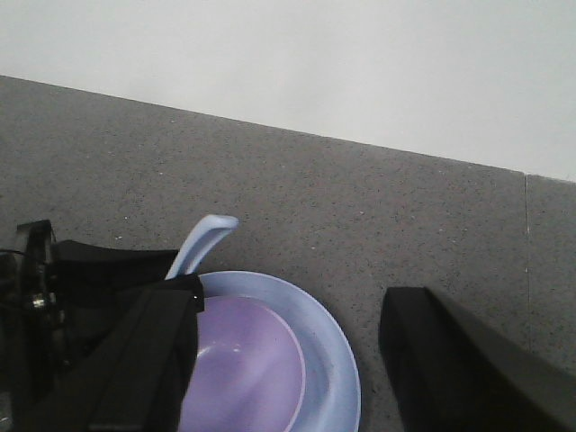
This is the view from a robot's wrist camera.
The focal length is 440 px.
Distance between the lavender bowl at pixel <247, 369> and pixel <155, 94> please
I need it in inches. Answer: Roughly 20.1 inches in a straight line.
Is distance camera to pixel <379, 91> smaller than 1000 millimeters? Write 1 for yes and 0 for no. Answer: 1
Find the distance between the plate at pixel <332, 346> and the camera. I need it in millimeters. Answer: Roughly 385 millimeters from the viewpoint.
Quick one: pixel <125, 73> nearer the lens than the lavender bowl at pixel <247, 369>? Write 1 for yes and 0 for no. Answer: 0
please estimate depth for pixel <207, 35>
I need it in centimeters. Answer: 63.0 centimeters or so.
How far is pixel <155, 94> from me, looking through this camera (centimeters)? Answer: About 73.5 centimeters.
